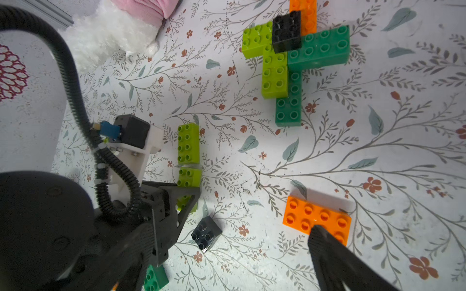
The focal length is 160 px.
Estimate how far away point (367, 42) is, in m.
0.203
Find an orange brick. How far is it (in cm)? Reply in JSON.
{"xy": [304, 214], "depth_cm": 18.4}
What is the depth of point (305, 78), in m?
0.229
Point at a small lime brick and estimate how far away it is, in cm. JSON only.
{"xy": [188, 130], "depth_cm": 27.8}
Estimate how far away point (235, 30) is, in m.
0.296
